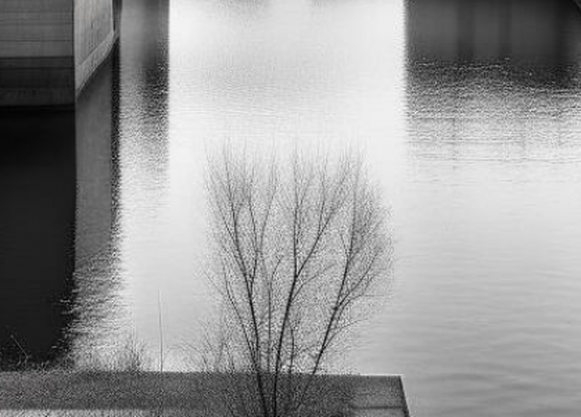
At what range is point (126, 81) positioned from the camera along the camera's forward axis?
38.6m

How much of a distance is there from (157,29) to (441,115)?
16.9m

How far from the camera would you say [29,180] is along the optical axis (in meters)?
27.7

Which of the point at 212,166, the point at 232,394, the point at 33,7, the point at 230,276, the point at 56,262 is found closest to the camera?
the point at 232,394

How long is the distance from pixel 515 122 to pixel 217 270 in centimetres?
1376

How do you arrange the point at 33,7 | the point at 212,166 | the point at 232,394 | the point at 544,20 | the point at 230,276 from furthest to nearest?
the point at 544,20 → the point at 33,7 → the point at 212,166 → the point at 230,276 → the point at 232,394

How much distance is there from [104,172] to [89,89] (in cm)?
879

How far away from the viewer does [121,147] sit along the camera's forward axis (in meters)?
30.2

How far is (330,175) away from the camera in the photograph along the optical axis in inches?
989

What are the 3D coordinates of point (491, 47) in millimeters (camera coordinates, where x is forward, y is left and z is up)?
(44640, -5040, 4032)

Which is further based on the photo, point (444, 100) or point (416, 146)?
point (444, 100)

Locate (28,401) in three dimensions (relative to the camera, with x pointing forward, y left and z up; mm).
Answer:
(15278, 2245, -1650)

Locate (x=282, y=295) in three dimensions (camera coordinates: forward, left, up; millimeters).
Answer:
(16028, 75, -784)

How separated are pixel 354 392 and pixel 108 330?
4.15m

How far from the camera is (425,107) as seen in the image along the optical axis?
34.9 meters

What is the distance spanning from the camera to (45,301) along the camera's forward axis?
20358 millimetres

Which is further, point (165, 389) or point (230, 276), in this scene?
point (230, 276)

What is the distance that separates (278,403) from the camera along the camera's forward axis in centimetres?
1351

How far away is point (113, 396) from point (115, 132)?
1686 centimetres

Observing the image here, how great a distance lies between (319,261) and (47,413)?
5659 mm

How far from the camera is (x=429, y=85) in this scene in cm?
3802

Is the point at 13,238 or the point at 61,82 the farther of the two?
the point at 61,82

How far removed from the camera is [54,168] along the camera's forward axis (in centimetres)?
2875
